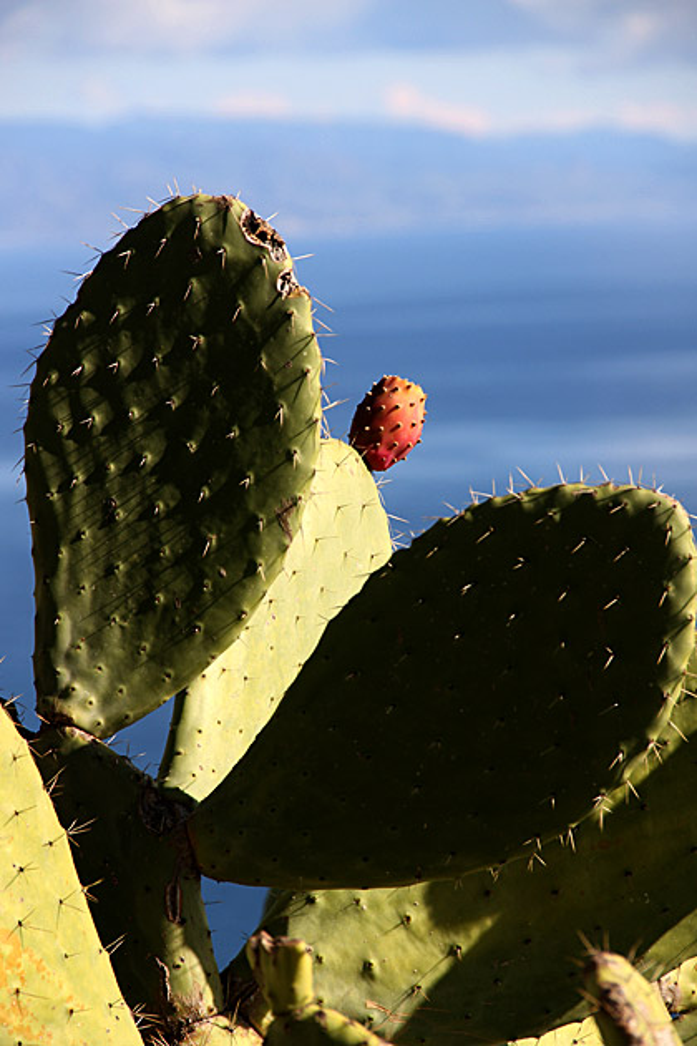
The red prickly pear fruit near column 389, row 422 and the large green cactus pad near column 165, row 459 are 30 cm apart.
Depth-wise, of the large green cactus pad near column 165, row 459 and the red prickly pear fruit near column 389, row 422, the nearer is the large green cactus pad.
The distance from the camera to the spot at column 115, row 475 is 123 cm.
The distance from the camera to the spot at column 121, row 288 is 123 cm.
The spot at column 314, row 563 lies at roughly 139 cm from the camera.
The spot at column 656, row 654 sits 107 cm from the camera.
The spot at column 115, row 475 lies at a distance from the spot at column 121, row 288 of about 11 cm.
